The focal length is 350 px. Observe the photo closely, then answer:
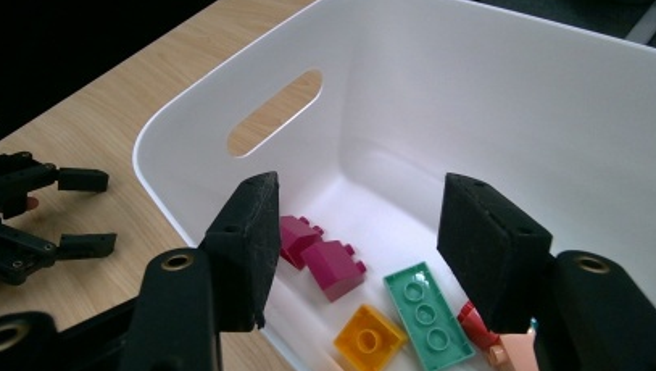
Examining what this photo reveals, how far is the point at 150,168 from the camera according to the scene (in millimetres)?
163

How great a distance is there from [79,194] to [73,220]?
0.033 metres

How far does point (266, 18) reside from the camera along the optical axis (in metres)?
0.503

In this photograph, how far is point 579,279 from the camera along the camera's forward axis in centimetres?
6.3

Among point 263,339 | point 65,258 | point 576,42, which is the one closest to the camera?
point 576,42

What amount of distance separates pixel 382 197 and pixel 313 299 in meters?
0.100

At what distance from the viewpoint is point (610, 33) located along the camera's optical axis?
1320 mm

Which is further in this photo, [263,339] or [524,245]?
[263,339]

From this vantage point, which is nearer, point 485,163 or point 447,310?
point 447,310

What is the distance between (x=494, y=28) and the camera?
182mm

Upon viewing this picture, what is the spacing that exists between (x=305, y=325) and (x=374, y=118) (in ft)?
0.549

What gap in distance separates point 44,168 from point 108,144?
0.088 meters

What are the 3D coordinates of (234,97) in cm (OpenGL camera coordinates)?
(-5.4, 5.0, -20.2)

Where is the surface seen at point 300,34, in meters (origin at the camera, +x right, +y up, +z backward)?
(-0.016, 0.091, -0.212)

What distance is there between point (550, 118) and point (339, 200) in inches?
6.48

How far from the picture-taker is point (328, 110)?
10.46 inches

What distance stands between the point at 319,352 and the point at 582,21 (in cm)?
172.5

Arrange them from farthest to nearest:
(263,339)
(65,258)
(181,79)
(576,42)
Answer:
(181,79) > (65,258) > (263,339) > (576,42)

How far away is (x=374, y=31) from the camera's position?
0.232 m

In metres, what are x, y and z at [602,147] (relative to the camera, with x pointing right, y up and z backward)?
(0.143, 0.020, -0.180)

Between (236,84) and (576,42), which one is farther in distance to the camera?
(236,84)

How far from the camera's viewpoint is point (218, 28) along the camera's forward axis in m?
0.511

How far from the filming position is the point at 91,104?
45.4 centimetres
